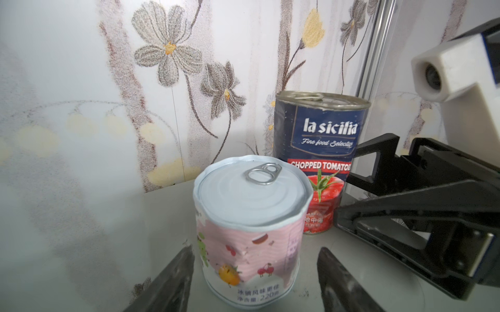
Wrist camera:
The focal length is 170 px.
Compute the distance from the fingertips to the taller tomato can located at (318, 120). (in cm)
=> Approximately 8.8 centimetres.
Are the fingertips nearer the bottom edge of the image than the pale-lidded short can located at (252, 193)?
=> Yes.
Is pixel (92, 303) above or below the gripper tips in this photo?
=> Below.
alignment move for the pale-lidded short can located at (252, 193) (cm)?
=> 0.1 centimetres to the left, then 2.1 centimetres up.
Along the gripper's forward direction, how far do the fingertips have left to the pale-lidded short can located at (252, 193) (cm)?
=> Approximately 2.3 centimetres.
